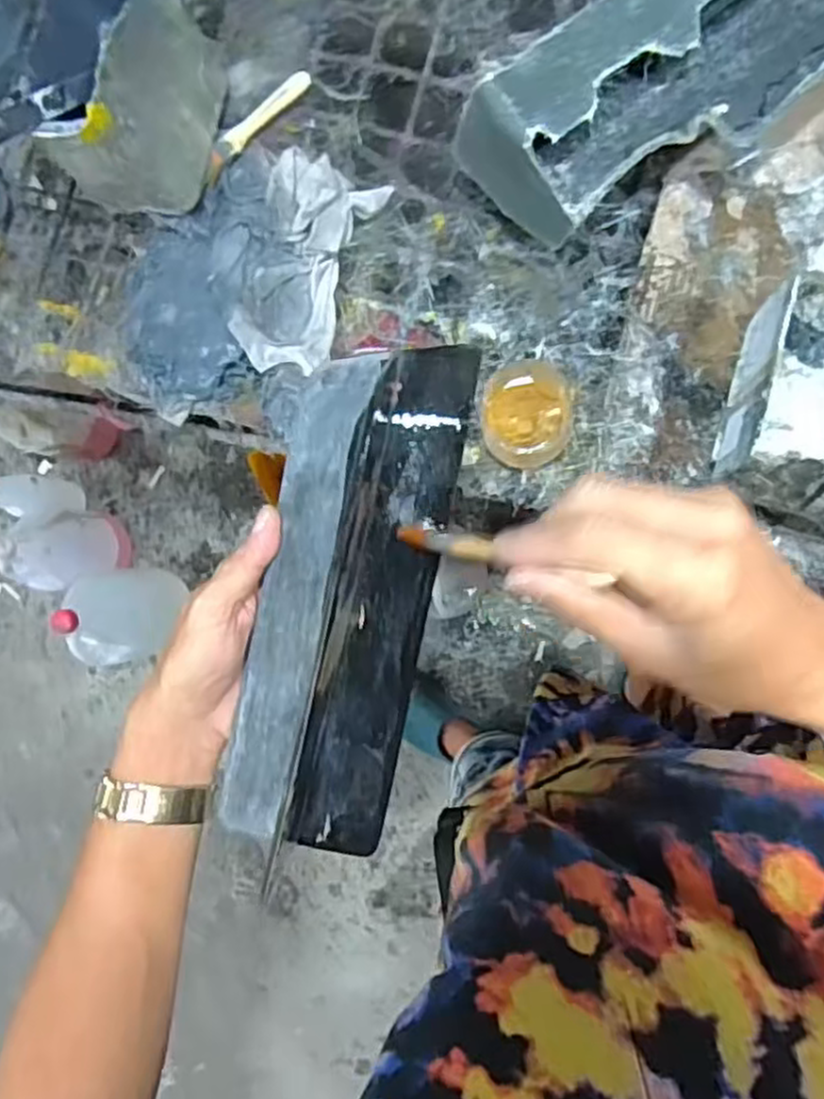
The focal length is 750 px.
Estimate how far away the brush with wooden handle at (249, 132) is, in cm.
72.0
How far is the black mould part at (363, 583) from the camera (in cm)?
39.6
